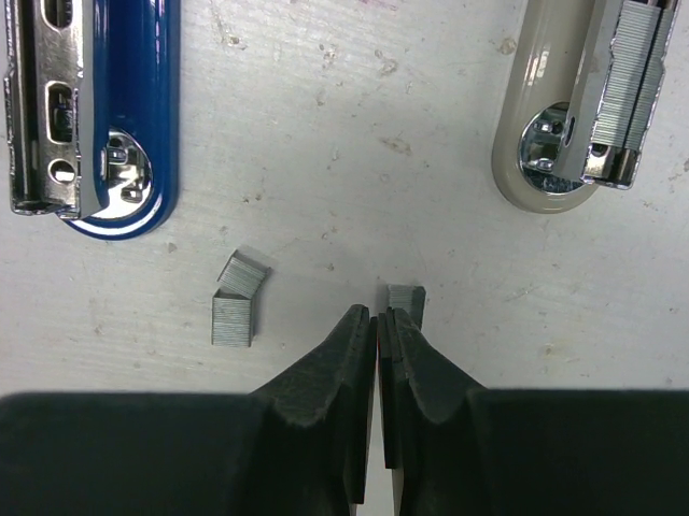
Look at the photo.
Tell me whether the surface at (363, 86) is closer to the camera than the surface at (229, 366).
yes
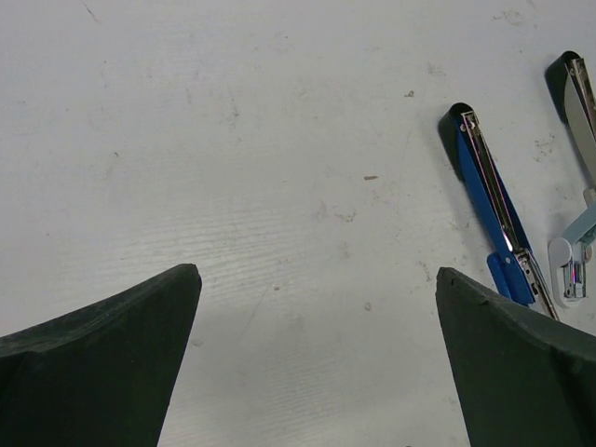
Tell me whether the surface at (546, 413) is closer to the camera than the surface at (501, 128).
yes
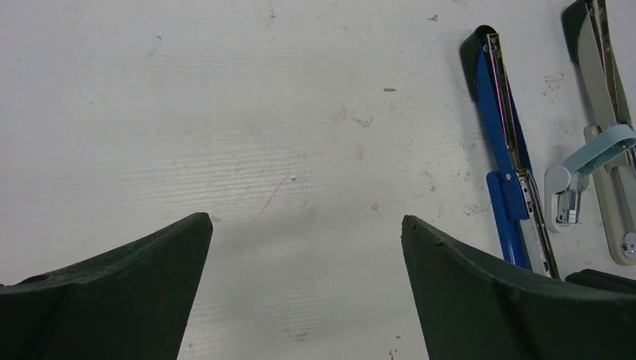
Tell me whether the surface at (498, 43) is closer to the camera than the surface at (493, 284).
no
